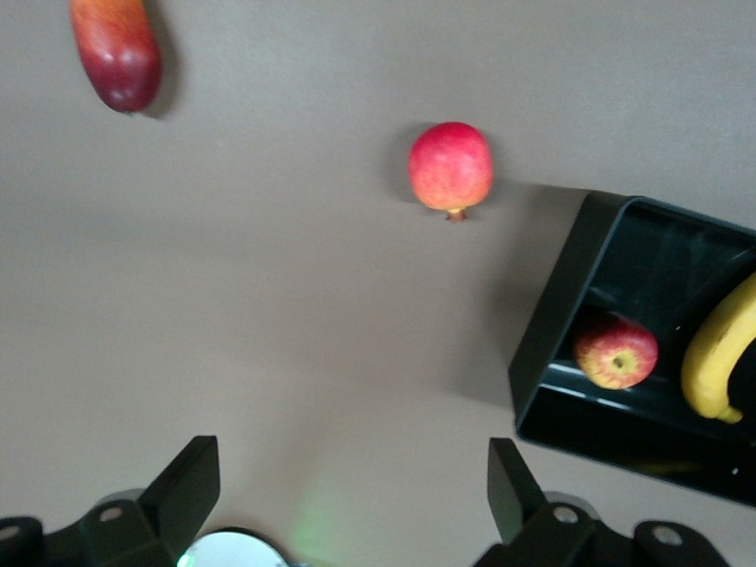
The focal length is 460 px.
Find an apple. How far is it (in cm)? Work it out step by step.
Pixel: (614, 353)
Opposite edges: (597, 385), (630, 320)
Apparent size = √((630 − 597)² + (385 − 320)²) = 73 px
Real size ≈ 7.1 cm
Distance from the camera = focal length × real size / apparent size = 460 × 7.1 / 73 = 44.7 cm
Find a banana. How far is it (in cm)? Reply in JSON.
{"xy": [722, 356], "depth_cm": 45.0}
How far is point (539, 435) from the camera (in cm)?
44.0
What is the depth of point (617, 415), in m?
0.517
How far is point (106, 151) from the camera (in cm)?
47.4
